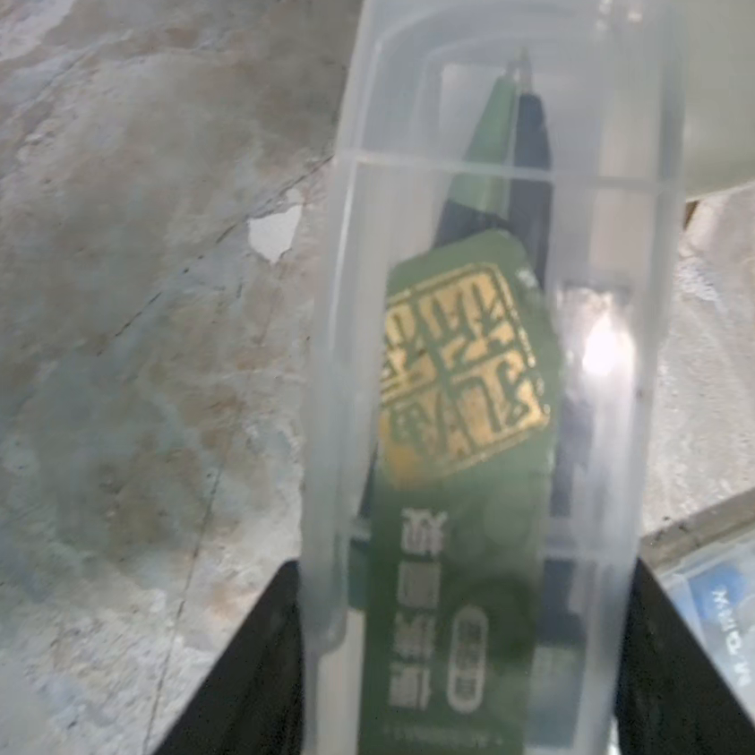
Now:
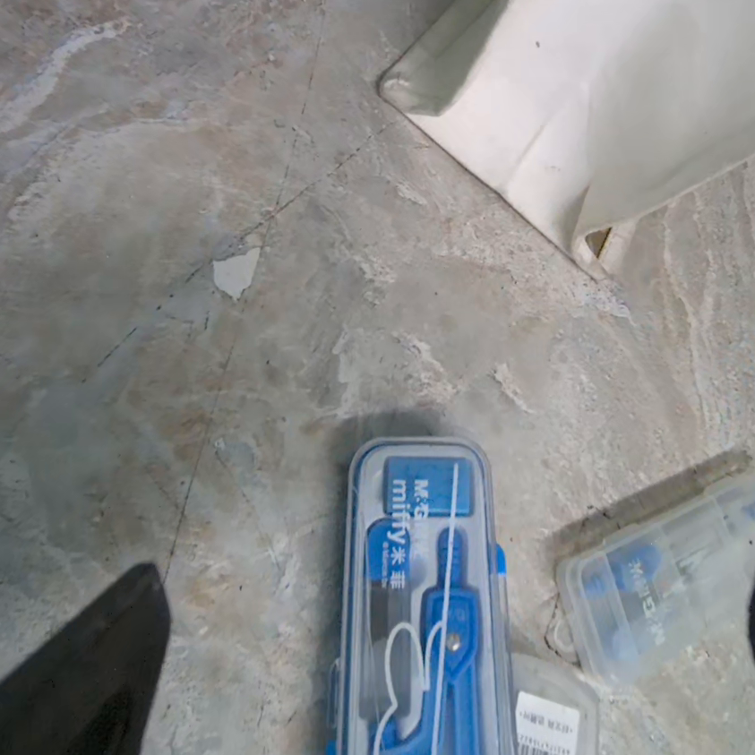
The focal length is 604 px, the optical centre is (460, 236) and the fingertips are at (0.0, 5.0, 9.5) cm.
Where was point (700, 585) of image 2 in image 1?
out of view
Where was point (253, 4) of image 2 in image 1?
out of view
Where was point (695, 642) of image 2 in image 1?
out of view
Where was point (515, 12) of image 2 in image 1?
out of view
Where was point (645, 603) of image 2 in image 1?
[729, 637]
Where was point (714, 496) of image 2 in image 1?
out of view
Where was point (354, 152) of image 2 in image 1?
[412, 96]
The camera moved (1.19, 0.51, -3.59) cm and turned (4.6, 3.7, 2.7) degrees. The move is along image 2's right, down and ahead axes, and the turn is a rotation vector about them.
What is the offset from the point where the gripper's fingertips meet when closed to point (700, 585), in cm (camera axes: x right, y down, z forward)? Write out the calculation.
Match in image 1: out of view, so can't triangulate
Depth by eye ≈ 24.2 cm
Right of the camera ≈ 9.7 cm
Down from the camera ≈ 13.1 cm
From the fingertips = (right, down, depth) − fingertips = (9.7, 13.1, 24.2) − (0.0, 5.0, 9.5) = (9.7, 8.1, 14.7) cm
Between the fingers? no
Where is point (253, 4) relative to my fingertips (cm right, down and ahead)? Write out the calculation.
Match in image 1: out of view, so can't triangulate
Depth by eye ≈ 28.1 cm
Right of the camera ≈ -9.6 cm
Down from the camera ≈ -10.1 cm
From the fingertips = (right, down, depth) − fingertips = (-9.6, -10.1, 28.1) − (0.0, 5.0, 9.5) = (-9.6, -15.1, 18.6) cm
Between the fingers? no
